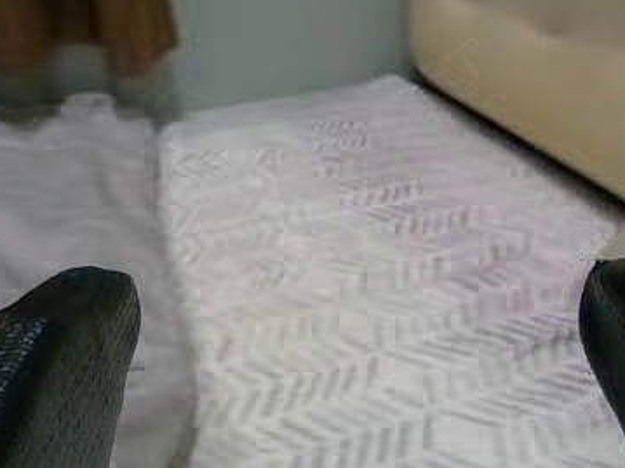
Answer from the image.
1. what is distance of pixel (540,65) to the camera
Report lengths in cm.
Around 78 cm.
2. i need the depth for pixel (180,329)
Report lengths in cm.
Around 58 cm.
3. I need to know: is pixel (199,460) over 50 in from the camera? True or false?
False.
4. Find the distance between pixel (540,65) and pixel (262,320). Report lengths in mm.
Around 434 mm.
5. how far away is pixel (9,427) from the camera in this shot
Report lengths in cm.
Around 6 cm.
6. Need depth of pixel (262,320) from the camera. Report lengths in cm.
Around 61 cm.
